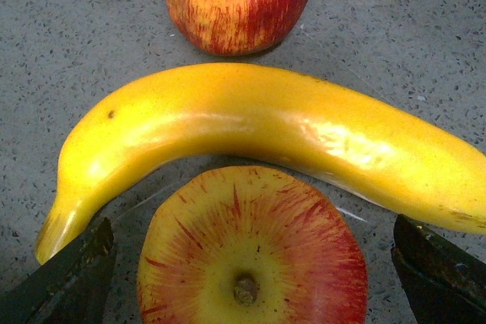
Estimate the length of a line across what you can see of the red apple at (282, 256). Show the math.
True size ≈ 6.2 cm
Endpoints: (140, 256), (362, 256)
Size in the image = 362 - 140 = 222 px
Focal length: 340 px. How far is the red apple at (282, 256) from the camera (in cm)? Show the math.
Depth = focal length · true size / size in the image = 340 · 6.2 / 222 = 9.5 cm
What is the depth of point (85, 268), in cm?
7.8
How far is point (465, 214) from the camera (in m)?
0.122
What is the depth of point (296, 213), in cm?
9.2
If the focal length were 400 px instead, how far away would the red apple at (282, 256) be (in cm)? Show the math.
Depth = focal length · true size / size in the image = 400 · 6.2 / 222 = 11.2 cm
